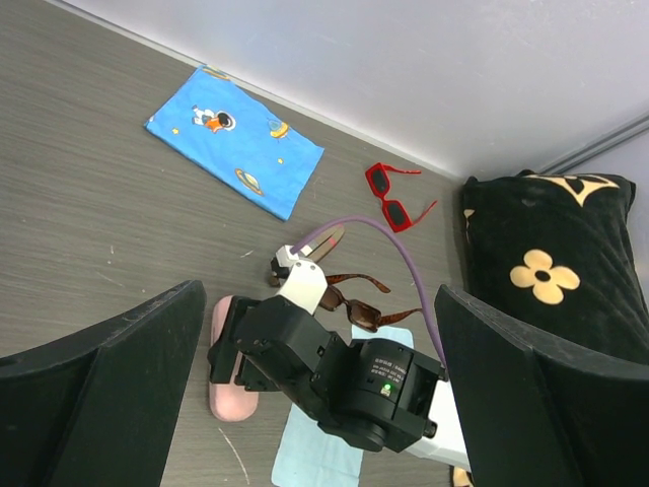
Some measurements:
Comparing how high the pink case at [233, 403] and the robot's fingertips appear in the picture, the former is lower.
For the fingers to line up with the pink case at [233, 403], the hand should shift 110mm left.
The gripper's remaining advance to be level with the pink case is 77mm.
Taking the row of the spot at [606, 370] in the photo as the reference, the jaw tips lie above it.
